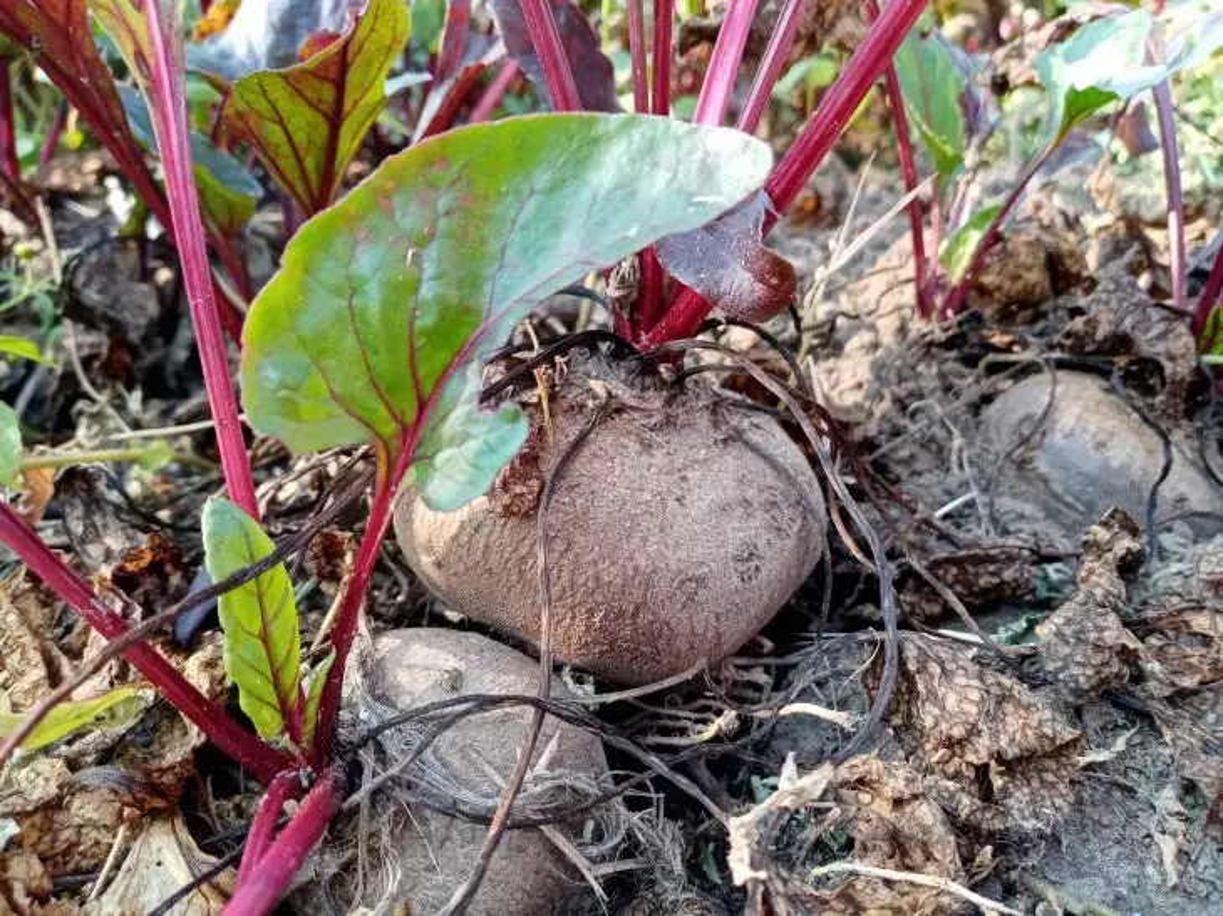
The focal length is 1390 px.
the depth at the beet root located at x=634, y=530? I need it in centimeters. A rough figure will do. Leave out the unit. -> 32
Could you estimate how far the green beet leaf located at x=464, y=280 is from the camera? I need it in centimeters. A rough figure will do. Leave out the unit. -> 26
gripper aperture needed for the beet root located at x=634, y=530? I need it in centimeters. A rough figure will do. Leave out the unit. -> 10
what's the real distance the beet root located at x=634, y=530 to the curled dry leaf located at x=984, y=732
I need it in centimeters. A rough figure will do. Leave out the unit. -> 9
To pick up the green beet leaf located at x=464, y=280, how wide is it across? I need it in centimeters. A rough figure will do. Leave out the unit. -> 6
